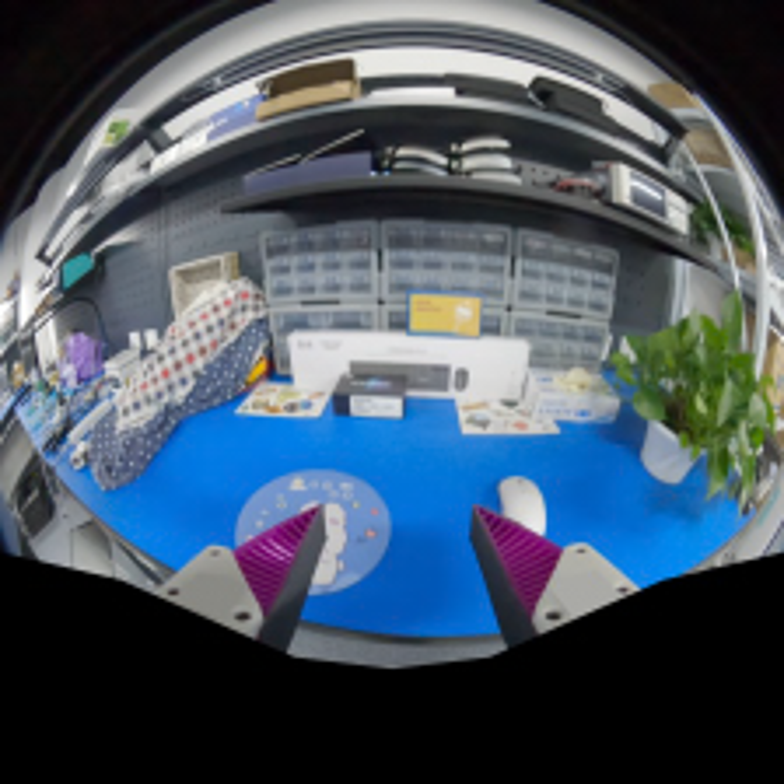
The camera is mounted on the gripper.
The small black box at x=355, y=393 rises 5 centimeters from the tabletop.
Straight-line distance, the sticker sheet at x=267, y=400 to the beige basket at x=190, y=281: 57 centimeters.
